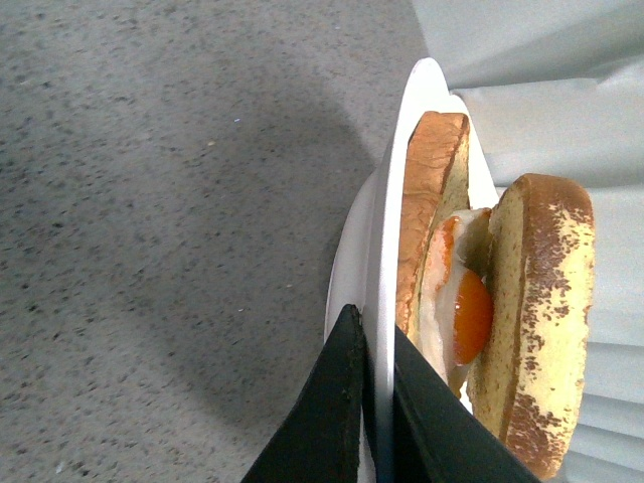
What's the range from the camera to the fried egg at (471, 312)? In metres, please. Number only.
0.13
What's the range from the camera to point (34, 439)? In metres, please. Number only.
0.14
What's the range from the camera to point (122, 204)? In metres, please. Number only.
0.17
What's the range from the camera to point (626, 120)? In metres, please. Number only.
0.35
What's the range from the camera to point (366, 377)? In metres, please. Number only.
0.08
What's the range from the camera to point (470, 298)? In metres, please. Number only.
0.13
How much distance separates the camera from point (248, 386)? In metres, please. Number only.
0.21
